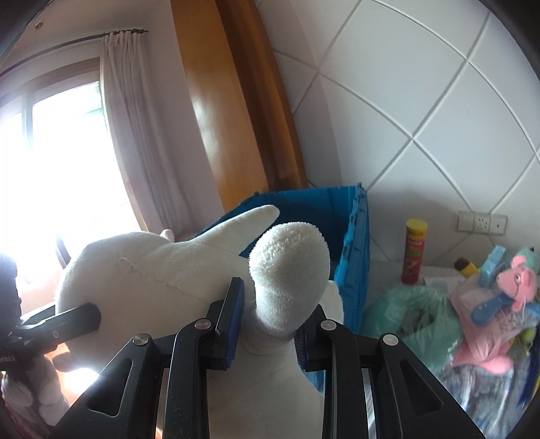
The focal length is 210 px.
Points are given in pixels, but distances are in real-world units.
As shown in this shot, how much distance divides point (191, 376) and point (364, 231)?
428mm

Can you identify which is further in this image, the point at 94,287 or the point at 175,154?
the point at 175,154

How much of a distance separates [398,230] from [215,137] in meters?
0.862

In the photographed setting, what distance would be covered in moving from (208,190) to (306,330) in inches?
52.06

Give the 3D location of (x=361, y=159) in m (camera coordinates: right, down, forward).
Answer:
(0.357, -0.265, 0.684)

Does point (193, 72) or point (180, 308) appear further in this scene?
point (193, 72)

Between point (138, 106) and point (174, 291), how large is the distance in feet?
4.793

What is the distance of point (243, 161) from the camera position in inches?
31.78

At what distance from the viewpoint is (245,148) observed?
76.9cm

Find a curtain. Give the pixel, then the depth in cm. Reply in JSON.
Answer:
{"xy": [135, 152], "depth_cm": 102.5}

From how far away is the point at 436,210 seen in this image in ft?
1.895

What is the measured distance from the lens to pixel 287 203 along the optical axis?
30.58 inches

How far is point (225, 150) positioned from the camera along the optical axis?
2.728 ft

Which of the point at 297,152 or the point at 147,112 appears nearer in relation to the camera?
the point at 297,152

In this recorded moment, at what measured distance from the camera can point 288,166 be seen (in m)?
0.761

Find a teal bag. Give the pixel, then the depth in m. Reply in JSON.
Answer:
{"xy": [405, 314], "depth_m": 0.372}

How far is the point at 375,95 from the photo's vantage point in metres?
0.531

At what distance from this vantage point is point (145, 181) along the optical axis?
1105 millimetres

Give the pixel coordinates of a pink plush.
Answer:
[500,297]

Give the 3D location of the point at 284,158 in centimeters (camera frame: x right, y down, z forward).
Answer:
(6.9, -27.3, 75.3)
